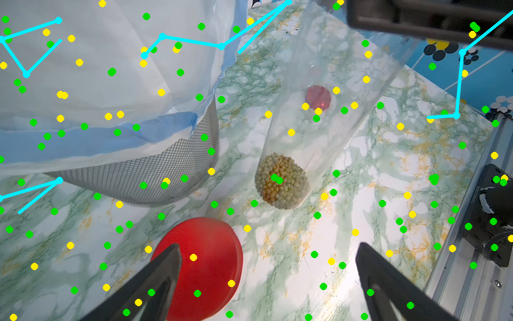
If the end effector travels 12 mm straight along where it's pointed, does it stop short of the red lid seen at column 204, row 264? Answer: Yep.
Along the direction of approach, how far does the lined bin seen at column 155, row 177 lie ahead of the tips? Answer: 107 mm.
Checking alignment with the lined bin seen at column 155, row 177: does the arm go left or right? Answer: Left.
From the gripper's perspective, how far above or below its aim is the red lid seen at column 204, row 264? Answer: Down by 47 mm.
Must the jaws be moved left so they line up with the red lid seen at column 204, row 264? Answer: Yep.
